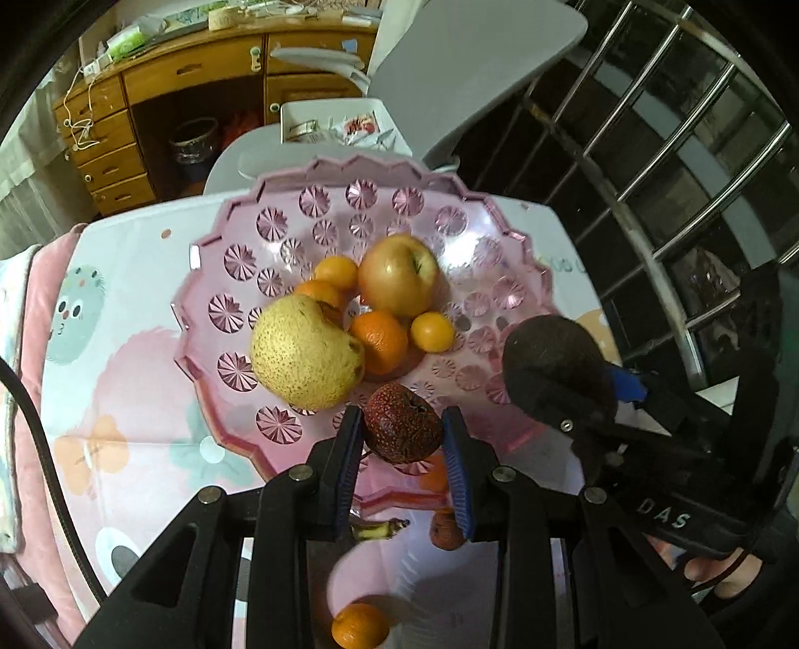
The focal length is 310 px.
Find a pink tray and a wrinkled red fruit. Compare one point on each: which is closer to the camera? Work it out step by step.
Pink tray: pixel (267, 242), depth ≈ 21.8 cm
Wrinkled red fruit: pixel (403, 427), depth ≈ 10.6 cm
Compare the depths: 10.6 < 21.8
Answer: wrinkled red fruit
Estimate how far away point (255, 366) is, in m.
0.159
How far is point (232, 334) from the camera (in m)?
0.182
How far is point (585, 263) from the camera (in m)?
0.477
